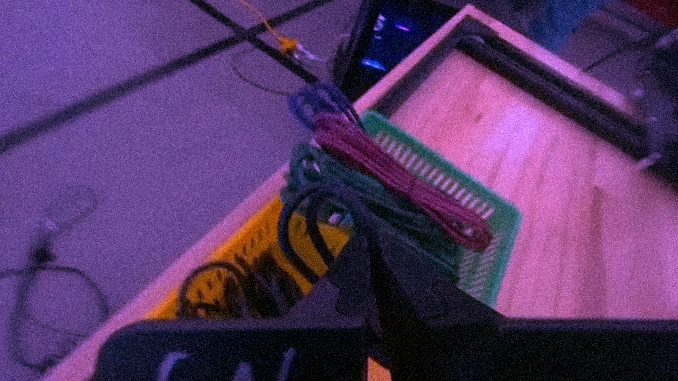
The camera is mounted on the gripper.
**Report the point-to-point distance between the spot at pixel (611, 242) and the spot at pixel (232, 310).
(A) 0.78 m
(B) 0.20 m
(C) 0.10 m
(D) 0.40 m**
D

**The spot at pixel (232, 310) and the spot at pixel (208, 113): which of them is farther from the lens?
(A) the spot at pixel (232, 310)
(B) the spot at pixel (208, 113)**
B

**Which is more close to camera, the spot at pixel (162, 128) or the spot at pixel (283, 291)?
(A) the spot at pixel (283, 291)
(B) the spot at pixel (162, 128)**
A

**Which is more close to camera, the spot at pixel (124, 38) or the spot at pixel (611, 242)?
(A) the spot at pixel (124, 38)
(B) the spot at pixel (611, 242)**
B

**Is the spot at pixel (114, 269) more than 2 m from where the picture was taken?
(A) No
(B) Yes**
A

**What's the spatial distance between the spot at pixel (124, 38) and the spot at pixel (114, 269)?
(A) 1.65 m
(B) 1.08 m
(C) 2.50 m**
B

